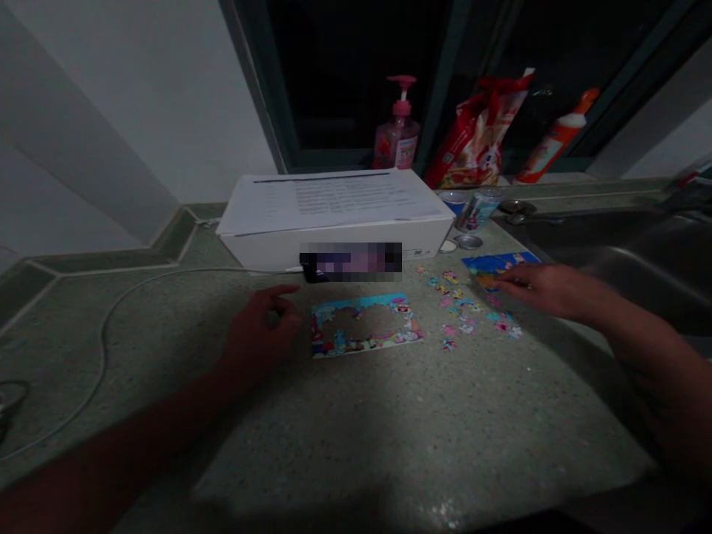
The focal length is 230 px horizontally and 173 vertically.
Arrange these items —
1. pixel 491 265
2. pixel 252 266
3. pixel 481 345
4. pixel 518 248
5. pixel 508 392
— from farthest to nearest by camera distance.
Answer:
pixel 518 248
pixel 491 265
pixel 252 266
pixel 481 345
pixel 508 392

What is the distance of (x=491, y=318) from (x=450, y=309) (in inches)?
2.45

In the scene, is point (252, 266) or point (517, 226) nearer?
point (252, 266)

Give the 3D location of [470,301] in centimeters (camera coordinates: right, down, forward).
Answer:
(18.6, 7.5, 36.2)

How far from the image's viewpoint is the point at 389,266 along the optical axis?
396 millimetres

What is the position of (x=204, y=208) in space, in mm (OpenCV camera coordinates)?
(-342, -174, 545)

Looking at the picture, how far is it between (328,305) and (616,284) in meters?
0.86

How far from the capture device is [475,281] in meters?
0.39

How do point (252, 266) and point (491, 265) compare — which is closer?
point (252, 266)

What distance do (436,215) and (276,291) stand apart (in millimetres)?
270

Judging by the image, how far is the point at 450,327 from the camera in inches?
12.94

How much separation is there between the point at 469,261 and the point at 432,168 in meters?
0.35

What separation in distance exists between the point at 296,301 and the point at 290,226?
0.15 m

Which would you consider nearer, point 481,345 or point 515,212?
point 481,345

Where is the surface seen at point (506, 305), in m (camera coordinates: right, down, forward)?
(0.243, 0.082, 0.353)

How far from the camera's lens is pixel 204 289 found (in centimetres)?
39.6

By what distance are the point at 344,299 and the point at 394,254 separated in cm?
12.9

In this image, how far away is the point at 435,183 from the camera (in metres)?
0.57

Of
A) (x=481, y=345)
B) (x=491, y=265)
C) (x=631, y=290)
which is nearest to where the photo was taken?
(x=481, y=345)

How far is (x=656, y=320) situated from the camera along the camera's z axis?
0.649 ft

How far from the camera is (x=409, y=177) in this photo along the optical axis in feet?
1.47

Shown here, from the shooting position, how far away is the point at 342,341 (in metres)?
0.32

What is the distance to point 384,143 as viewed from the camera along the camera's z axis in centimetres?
46.1
